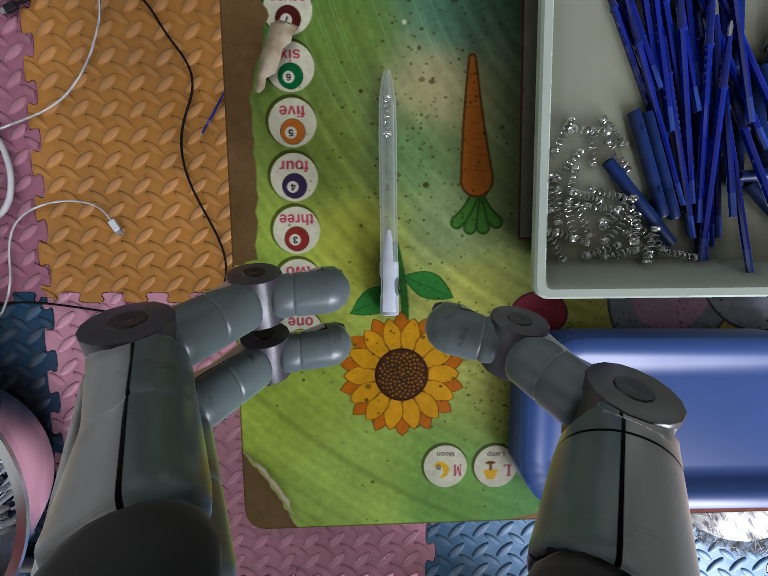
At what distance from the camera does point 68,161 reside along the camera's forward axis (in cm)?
45.6

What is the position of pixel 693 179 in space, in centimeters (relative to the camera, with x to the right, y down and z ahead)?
(16.3, -5.7, 16.5)

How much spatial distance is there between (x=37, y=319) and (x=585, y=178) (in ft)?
2.322

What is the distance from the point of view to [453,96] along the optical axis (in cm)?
16.7

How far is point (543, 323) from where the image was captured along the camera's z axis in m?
0.100

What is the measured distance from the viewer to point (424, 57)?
16.5 centimetres

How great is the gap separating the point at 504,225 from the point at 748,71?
0.136 m

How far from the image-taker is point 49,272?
46.7 cm

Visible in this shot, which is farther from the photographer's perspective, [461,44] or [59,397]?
[59,397]

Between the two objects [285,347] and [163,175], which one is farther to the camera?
[163,175]

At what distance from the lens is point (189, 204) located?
0.464m

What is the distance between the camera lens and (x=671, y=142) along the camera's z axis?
6.56 inches

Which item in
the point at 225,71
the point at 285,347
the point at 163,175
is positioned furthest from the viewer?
the point at 163,175

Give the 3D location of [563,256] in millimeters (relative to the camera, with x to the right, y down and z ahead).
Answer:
(98, -17, 171)

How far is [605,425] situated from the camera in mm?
64

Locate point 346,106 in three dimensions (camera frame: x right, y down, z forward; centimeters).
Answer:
(-2.0, -9.6, 16.6)

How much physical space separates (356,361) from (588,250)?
14.2 centimetres

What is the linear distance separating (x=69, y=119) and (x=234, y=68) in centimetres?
48.9

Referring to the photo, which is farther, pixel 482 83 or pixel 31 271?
pixel 31 271

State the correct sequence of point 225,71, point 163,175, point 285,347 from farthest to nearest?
1. point 163,175
2. point 225,71
3. point 285,347

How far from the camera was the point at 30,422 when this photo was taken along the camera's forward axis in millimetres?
447

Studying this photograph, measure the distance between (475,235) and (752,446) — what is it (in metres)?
0.192

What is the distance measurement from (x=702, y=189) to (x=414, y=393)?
0.614 feet
